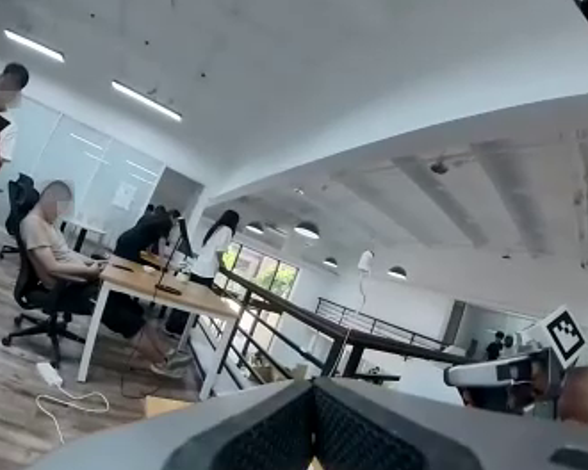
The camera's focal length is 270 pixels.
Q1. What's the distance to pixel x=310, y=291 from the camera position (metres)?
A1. About 8.211 m.

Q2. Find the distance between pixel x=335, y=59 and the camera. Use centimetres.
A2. I'd estimate 281.4 cm.

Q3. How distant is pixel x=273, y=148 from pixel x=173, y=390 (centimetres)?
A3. approx 289.8 cm

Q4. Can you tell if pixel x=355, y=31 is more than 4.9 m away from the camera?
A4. No.

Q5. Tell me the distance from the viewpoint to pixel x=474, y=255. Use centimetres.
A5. It's 602.8 cm away.

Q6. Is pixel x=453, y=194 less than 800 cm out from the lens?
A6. Yes.

